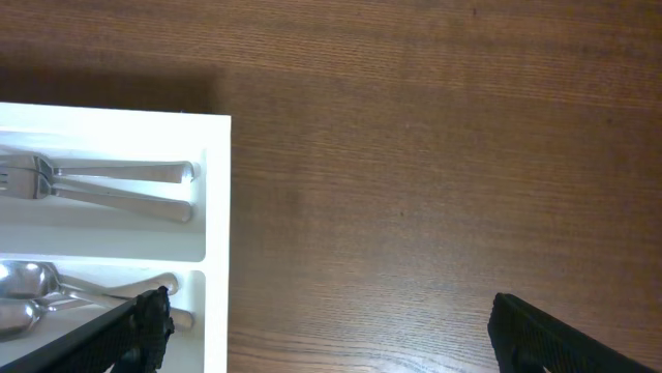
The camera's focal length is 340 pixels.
the point at (358, 60) distance to camera: 11.9 inches
the point at (509, 282) to the point at (64, 185) dist: 16.8 inches
the point at (509, 349) or the point at (123, 234) nearer camera: The point at (509, 349)
the point at (265, 79) distance from lens: 11.9 inches
the point at (242, 256) depth estimate: 12.4 inches
the point at (509, 282) depth estimate: 12.6 inches
viewer distance to the point at (64, 185): 12.1 inches
